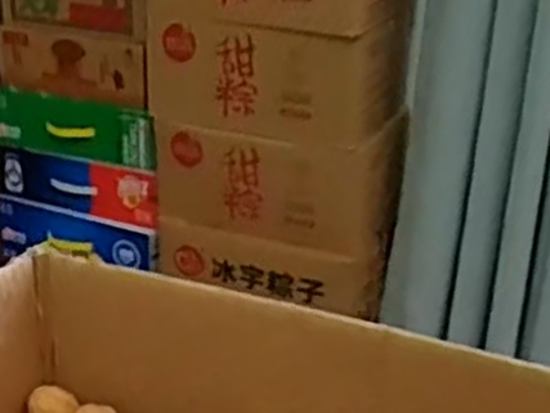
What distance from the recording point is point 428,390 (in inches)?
20.74

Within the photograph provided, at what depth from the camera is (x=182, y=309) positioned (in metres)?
0.572

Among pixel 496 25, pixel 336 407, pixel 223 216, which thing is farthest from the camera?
pixel 223 216

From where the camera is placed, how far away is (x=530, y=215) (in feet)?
5.110

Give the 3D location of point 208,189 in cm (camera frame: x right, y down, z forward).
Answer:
(-11.7, -2.9, 165.8)

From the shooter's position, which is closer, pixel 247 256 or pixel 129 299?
pixel 129 299

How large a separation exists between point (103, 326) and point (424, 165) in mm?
1123

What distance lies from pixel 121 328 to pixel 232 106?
3.385 feet

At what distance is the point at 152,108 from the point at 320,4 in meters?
0.390

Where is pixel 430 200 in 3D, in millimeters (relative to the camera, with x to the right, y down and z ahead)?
(265, -11, 1654)

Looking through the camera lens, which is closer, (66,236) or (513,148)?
(513,148)

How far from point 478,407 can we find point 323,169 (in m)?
1.050

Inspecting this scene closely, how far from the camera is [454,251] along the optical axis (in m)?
1.658

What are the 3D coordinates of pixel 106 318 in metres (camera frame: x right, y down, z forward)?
(-0.106, 0.071, 0.593)

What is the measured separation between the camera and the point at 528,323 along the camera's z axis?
1.622 meters

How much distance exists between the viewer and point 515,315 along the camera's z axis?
1.627 m

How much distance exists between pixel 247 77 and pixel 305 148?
0.152 metres

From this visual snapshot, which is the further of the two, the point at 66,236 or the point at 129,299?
the point at 66,236

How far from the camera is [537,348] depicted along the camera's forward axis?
162.6cm

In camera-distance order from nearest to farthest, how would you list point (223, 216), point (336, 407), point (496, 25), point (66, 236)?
point (336, 407), point (496, 25), point (223, 216), point (66, 236)

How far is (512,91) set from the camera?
150.1cm

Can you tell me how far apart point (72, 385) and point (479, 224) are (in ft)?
3.617

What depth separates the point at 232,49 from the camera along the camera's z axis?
1.561 m
